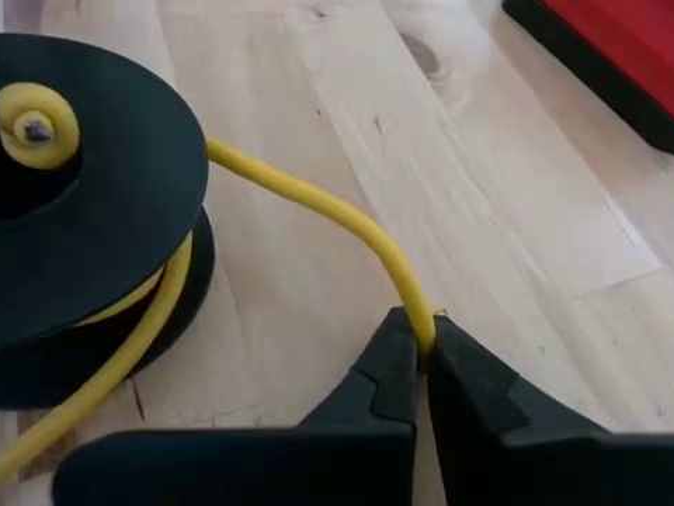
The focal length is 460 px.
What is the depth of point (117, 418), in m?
0.091
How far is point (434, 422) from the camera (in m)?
0.087
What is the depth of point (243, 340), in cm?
10.5
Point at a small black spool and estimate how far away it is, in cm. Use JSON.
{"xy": [49, 239], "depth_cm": 7.3}
